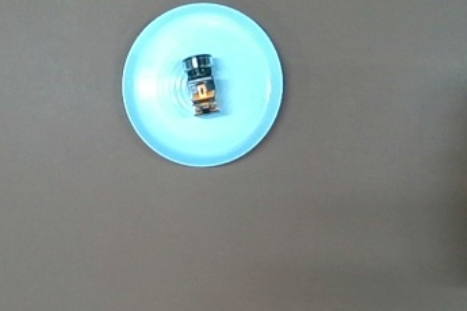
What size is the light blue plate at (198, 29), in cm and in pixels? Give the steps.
Real size ≈ 18.6 cm
Edges: (203, 3), (203, 165)
Apparent size = 165 - 3 = 162 px
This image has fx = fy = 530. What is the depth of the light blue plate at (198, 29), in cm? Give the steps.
Distance from the camera = focal length * real size / apparent size = 530 * 18.6 / 162 = 60.9 cm
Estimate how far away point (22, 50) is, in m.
0.633
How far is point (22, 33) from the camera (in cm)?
63.0
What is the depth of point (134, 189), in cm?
64.6
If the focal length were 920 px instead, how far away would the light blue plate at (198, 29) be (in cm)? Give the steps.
Distance from the camera = focal length * real size / apparent size = 920 * 18.6 / 162 = 105.6 cm
